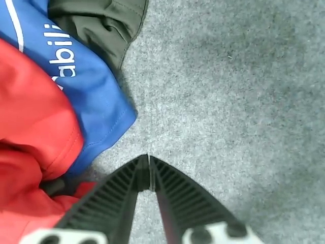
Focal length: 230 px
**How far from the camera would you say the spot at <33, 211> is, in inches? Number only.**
6.9

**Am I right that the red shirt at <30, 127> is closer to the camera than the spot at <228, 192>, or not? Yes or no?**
Yes

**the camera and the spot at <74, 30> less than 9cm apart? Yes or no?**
No

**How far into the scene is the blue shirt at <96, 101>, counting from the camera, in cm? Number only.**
20.1

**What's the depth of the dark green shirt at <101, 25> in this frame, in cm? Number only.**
18.8

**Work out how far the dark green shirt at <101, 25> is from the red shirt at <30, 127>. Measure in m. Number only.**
0.097

